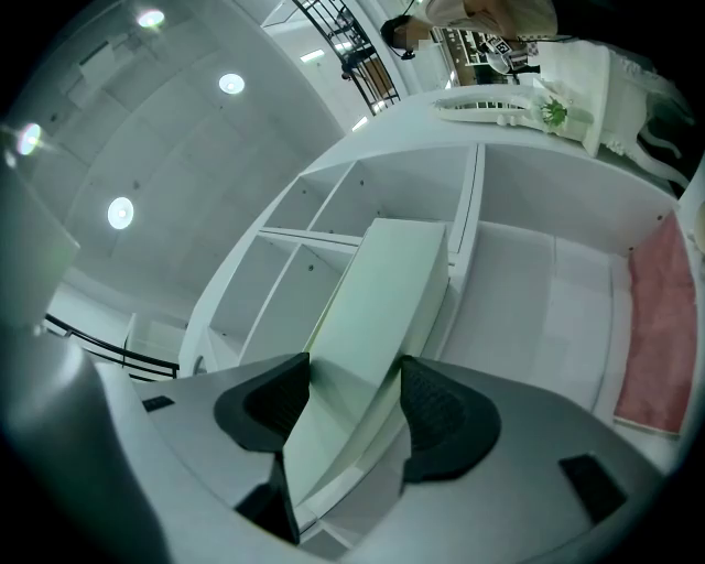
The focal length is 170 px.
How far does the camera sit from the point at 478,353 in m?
0.300

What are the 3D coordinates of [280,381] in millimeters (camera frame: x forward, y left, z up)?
(63, 32, -46)

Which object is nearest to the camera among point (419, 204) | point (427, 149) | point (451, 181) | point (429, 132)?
point (427, 149)

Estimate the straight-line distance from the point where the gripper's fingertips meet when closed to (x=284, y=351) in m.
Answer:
0.364

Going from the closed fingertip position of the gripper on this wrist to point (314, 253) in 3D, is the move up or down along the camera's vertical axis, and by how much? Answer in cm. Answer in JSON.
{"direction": "up", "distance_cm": 10.8}

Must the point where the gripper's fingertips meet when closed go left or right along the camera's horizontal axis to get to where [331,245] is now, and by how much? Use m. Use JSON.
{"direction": "left", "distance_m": 0.034}

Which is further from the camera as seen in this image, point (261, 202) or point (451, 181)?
point (261, 202)

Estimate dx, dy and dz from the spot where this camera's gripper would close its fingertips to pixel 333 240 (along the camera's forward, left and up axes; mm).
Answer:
(201, 30, 121)

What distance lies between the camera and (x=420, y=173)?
0.364 metres

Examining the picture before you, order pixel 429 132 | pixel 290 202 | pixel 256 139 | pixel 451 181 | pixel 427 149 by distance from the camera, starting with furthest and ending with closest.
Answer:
1. pixel 256 139
2. pixel 429 132
3. pixel 290 202
4. pixel 451 181
5. pixel 427 149

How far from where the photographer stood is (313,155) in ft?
13.790

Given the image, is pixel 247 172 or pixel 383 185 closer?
pixel 383 185

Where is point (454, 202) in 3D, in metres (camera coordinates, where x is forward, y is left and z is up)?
(0.385, -0.272, 0.200)

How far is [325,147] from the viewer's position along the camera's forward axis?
3981mm

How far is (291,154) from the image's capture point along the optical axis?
411.4cm

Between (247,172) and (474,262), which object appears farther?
(247,172)

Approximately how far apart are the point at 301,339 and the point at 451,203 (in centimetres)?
55.3

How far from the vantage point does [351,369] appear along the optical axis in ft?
0.295

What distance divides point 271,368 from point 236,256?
5.599ft

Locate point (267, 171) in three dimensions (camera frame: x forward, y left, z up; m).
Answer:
(3.794, 2.334, 2.865)

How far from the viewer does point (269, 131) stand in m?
3.420

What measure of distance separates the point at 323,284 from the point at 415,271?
367 millimetres

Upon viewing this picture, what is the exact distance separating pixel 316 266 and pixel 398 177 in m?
0.326

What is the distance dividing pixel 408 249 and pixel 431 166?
367 mm

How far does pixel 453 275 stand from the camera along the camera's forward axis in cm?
17.7

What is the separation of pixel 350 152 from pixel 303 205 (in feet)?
2.411

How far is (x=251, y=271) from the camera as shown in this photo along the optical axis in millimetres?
571
